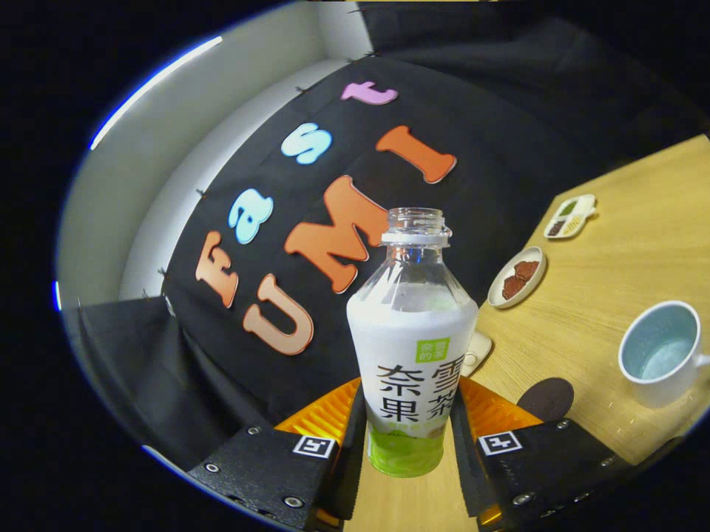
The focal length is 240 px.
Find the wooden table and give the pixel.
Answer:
[668,236]

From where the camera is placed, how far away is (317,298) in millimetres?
812

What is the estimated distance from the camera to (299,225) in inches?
32.43

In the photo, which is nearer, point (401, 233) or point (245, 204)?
point (401, 233)

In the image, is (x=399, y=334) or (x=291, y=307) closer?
(x=399, y=334)

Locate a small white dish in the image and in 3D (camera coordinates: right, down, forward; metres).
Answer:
[517, 277], at (0.398, 0.030, 0.503)

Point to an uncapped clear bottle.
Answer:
(410,347)

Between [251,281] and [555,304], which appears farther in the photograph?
[251,281]

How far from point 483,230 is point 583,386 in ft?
2.064

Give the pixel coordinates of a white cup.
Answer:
(662, 355)

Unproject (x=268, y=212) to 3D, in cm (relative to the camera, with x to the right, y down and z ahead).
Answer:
(-33.9, -23.3, 87.5)

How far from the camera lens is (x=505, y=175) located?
2.233 ft

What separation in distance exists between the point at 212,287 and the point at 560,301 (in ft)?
3.922

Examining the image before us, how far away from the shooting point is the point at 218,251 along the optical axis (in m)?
0.947

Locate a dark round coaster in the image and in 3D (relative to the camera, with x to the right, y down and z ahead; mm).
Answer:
(546, 399), at (246, 212, 201)

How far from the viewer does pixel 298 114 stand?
91.4 cm

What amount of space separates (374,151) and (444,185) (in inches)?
11.36

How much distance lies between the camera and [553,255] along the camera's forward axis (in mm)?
424

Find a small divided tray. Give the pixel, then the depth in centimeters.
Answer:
[570,216], 41.7 centimeters

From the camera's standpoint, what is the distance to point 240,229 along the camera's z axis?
0.912 meters

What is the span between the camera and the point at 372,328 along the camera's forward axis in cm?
9.0

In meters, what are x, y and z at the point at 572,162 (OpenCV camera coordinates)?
(0.850, -0.523, 0.605)

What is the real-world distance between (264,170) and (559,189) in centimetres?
118.4
